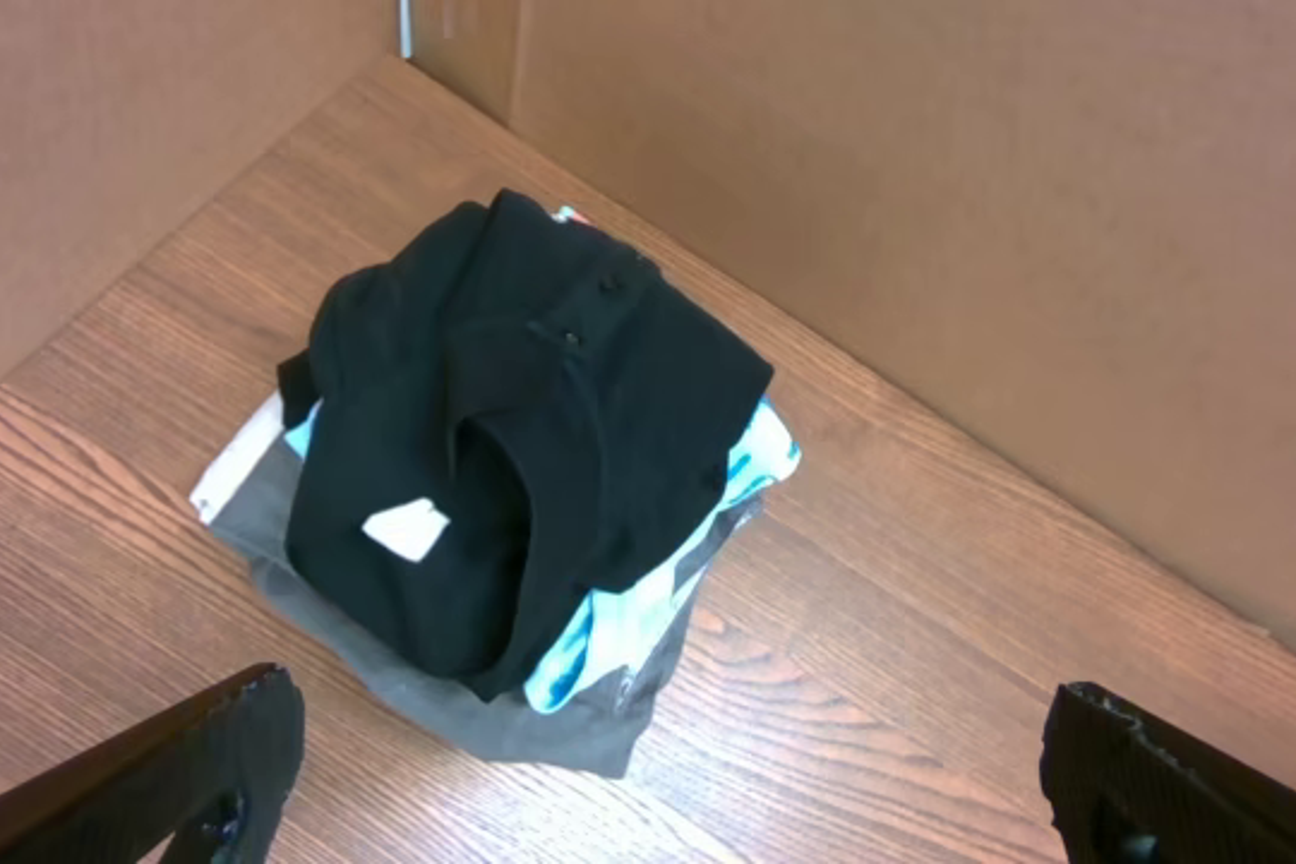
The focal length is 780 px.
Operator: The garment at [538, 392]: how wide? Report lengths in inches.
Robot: Approx. 8.4 in
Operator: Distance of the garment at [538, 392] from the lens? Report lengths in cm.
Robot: Approx. 34.5 cm
